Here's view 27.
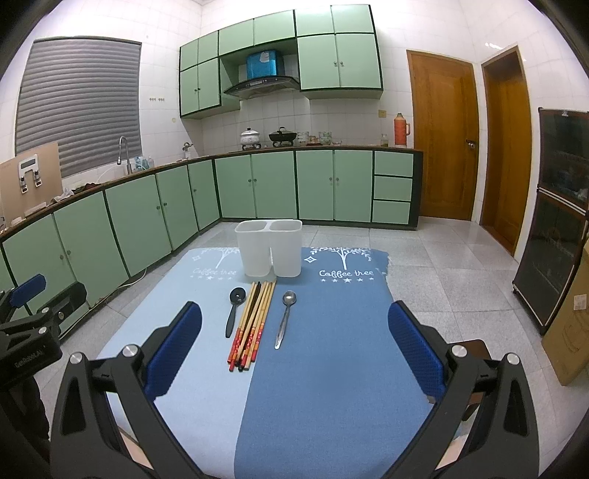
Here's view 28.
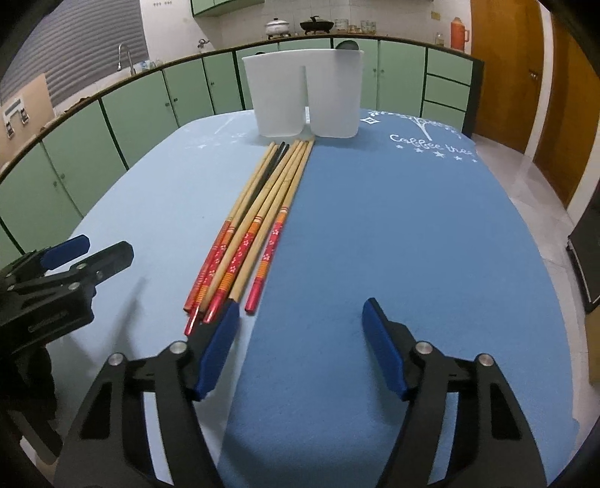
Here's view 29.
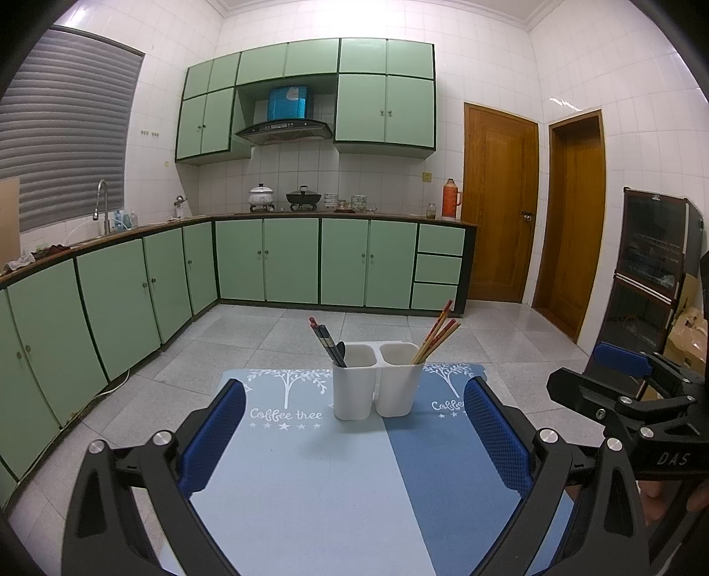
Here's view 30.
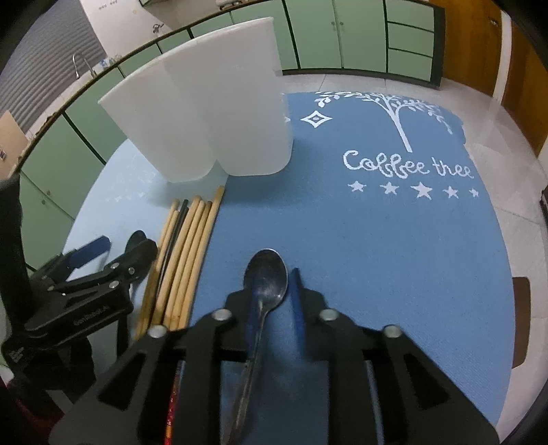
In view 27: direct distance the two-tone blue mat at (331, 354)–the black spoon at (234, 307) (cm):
21.2
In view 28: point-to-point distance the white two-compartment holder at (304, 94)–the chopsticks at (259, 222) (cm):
19.7
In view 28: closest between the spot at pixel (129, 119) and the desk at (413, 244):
desk at (413, 244)
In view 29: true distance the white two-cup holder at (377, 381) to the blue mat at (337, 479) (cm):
16.8
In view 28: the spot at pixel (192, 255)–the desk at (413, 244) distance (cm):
16.4
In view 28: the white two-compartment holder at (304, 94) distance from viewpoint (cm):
24.9
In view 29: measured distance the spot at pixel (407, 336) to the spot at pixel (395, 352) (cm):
143.2
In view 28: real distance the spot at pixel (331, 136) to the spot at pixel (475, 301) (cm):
25.5
